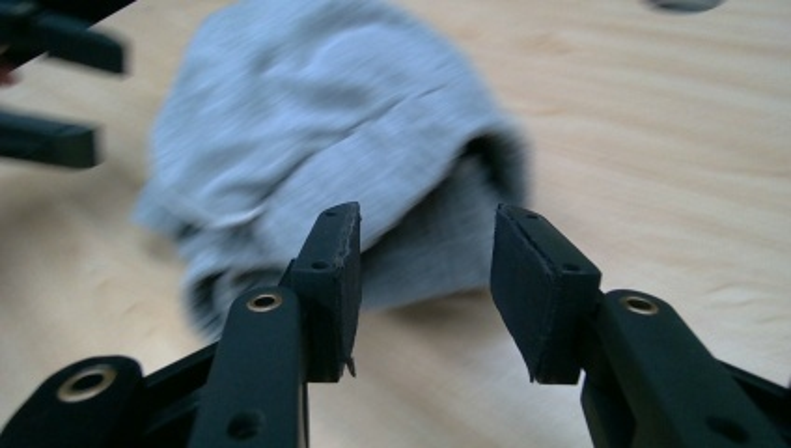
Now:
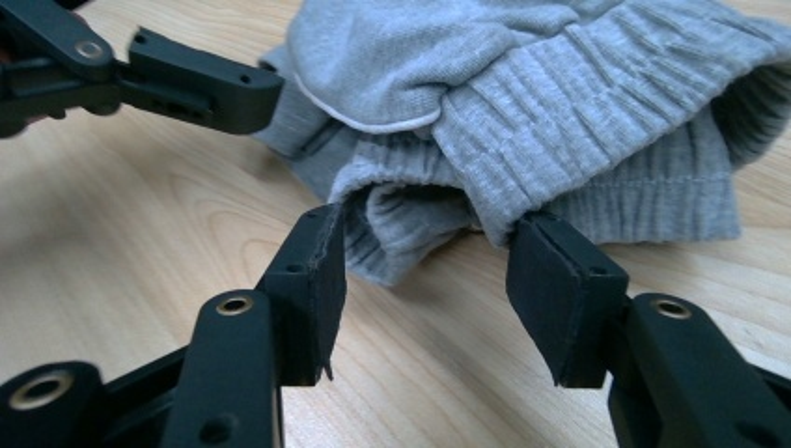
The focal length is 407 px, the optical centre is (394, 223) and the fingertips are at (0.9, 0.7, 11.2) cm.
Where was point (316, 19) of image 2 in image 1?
[167, 128]
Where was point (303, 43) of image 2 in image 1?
[158, 147]
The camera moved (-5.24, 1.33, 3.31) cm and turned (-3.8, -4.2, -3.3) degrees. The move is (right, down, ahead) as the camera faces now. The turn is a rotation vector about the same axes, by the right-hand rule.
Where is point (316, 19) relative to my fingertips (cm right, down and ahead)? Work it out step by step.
Same point in image 1: (167, 128)
Lens distortion: small
Without the rotation = (167, 128) rotated by (3.8, 4.2, 3.3) degrees = (207, 91)
Shift in x = 207 − 316 = -109 px
Pixels from centre = 207 − 394 = -187 px
Depth = (focal length × move right − pixels from centre × move ahead) ÷ shift = (407 × (-5.24) − (-187) × 3.31) ÷ (-109) = (-2132.68 − (-618.97)) ÷ (-109) = -1513.71 ÷ (-109) = 13.9 cm
Right of the camera = (x − centre x) × depth ÷ focal length = (316 − 394) × 13.9 ÷ 407 = -2.7 cm
Down from the camera = (y − centre y) × depth ÷ focal length = (19 − 223) × 13.9 ÷ 407 = -7.0 cm
Offset = (right, down, depth) − fingertips = (-2.7, -7.0, 13.9) − (0.9, 0.7, 11.2) = (-3.6, -7.7, 2.7) cm
Between the fingers? no
